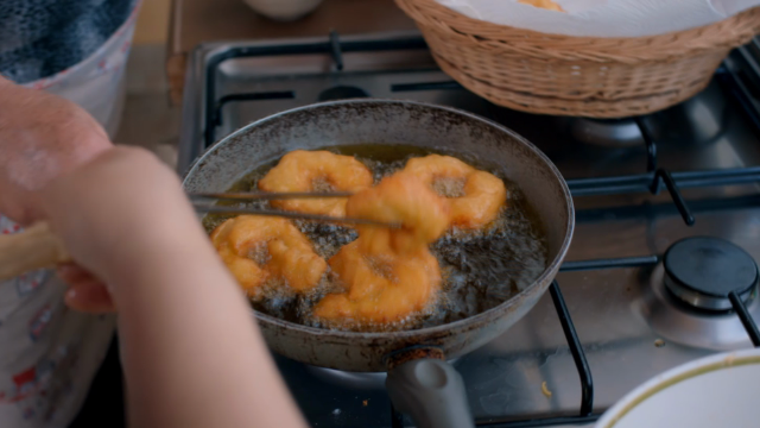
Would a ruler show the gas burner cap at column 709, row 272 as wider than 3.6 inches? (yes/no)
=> No.
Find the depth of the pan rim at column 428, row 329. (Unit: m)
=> Depth: 0.572 metres.
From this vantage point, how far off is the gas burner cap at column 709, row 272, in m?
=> Its depth is about 0.696 metres.
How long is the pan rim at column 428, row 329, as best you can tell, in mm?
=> About 245 millimetres.
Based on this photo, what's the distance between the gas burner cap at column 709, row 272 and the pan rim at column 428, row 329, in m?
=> It comes to 0.245 metres.
